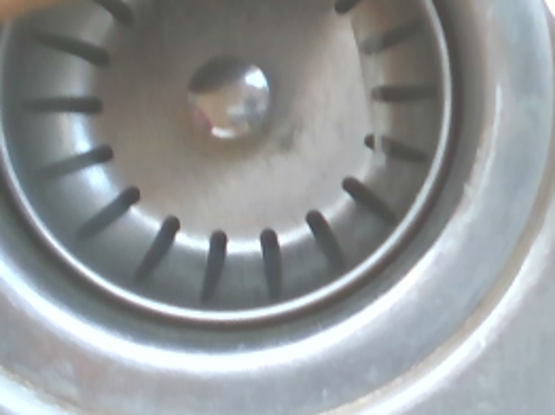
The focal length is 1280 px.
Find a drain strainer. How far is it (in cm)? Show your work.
Position in the image: (221, 128)
Endpoints: (39, 234), (434, 12)
Size in the image = sqrt((434 - 39)**2 + (234 - 12)**2) = 453 px
Real size ~ 7.5 cm
Distance = focal length * real size / size in the image = 1280 * 7.5 / 453 = 21.2 cm
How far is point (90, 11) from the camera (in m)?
0.224
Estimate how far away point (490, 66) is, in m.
0.206
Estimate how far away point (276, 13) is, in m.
0.224
